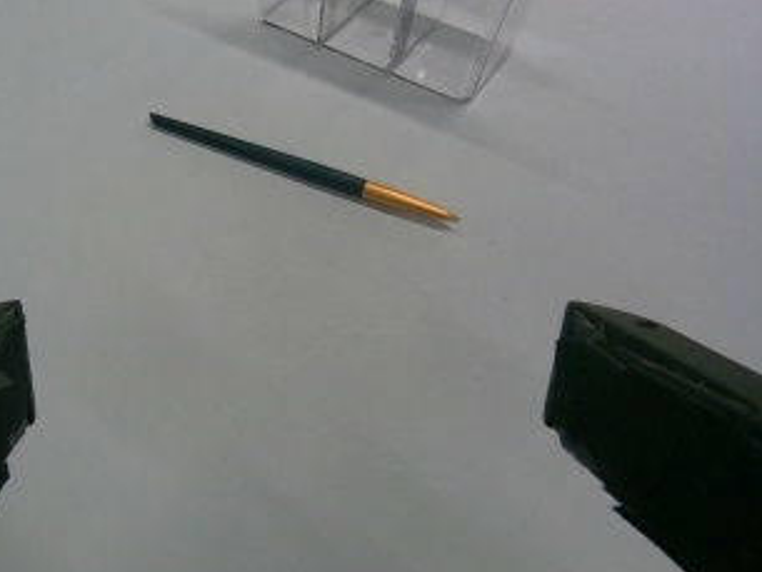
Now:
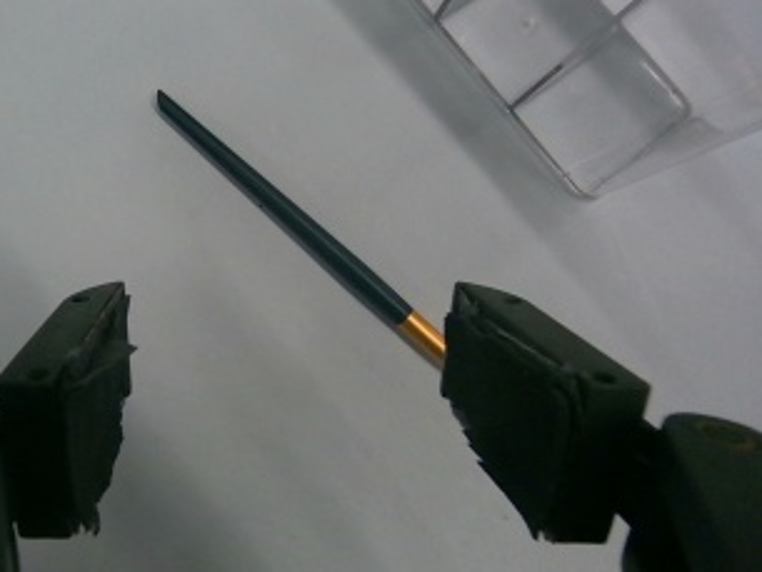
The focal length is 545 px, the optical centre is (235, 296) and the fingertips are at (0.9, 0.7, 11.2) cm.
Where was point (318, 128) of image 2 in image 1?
[264, 110]
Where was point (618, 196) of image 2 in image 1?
[482, 98]
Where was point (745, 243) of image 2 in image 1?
[585, 102]
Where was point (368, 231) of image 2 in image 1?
[318, 153]
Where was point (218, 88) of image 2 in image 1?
[190, 105]
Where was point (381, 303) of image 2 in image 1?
[343, 185]
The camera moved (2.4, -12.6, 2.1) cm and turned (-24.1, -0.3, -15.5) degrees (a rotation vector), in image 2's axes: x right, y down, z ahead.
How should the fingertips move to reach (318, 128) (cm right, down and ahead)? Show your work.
In image 1: (264, 110)
Lens distortion: small
Corrected for the turn = (264, 110) rotated by (24.1, 0.3, 15.5) degrees = (375, -186)
Disparity in y = -186 − 128 = -314 px
Pixels from centre = -186 − 296 = -482 px
Depth = (focal length × move down − pixels from centre × move ahead) ÷ disparity = (545 × (-12.6) − (-482) × 2.1) ÷ (-314) = (-6867 − (-1012.2)) ÷ (-314) = -5854.8 ÷ (-314) = 18.6 cm
Right of the camera = (x − centre x) × depth ÷ focal length = (318 − 235) × 18.6 ÷ 545 = 2.8 cm
Down from the camera = (y − centre y) × depth ÷ focal length = (128 − 296) × 18.6 ÷ 545 = -5.7 cm
From the fingertips = (right, down, depth) − fingertips = (2.8, -5.7, 18.6) − (0.9, 0.7, 11.2) = (1.9, -6.4, 7.4) cm
Between the fingers? no
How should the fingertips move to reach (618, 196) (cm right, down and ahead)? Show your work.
In image 1: (482, 98)
Lens distortion: small
Corrected for the turn = (482, 98) rotated by (24.1, 0.3, 15.5) degrees = (643, -120)
Disparity in y = -120 − 196 = -316 px
Pixels from centre = -120 − 296 = -416 px
Depth = (focal length × move down − pixels from centre × move ahead) ÷ disparity = (545 × (-12.6) − (-416) × 2.1) ÷ (-316) = (-6867 − (-873.6)) ÷ (-316) = -5993.4 ÷ (-316) = 19.0 cm
Right of the camera = (x − centre x) × depth ÷ focal length = (618 − 235) × 19.0 ÷ 545 = 13.4 cm
Down from the camera = (y − centre y) × depth ÷ focal length = (196 − 296) × 19.0 ÷ 545 = -3.5 cm
From the fingertips = (right, down, depth) − fingertips = (13.4, -3.5, 19.0) − (0.9, 0.7, 11.2) = (12.5, -4.2, 7.8) cm
Between the fingers? no
